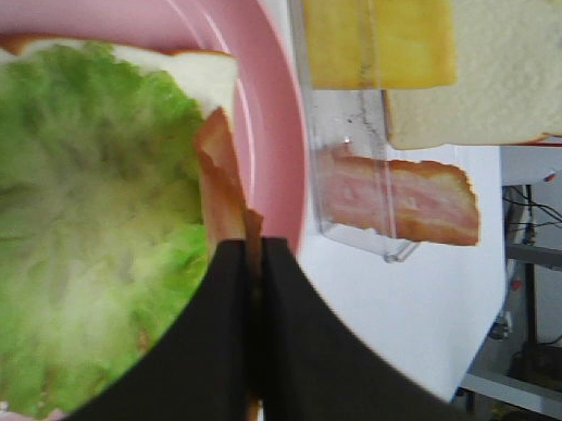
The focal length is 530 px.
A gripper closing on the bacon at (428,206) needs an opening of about 4.3 centimetres.
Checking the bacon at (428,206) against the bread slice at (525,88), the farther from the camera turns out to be the bread slice.
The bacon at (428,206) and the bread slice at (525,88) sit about 12.7 centimetres from each other.
